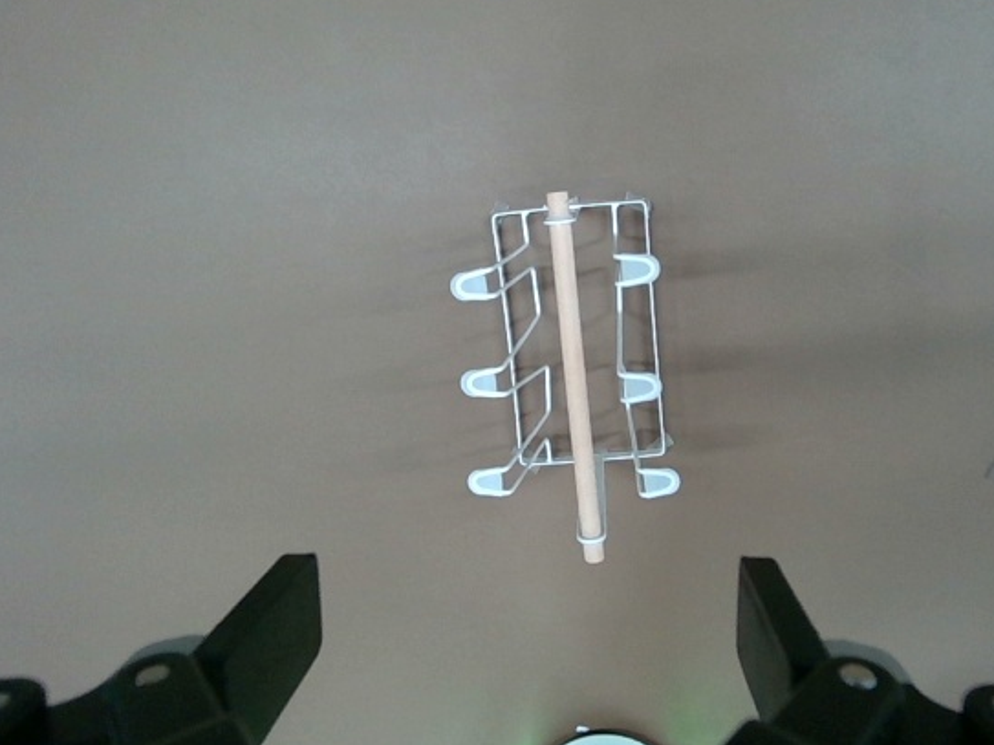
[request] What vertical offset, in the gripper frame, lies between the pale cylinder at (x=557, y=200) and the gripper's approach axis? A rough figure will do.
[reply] Looks like 119 mm up.
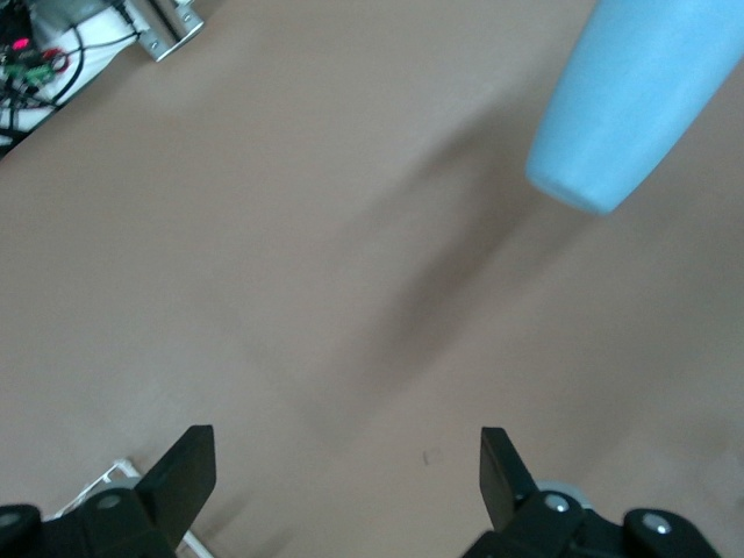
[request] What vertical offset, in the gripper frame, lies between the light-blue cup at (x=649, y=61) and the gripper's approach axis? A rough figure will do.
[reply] Looks like 177 mm up.
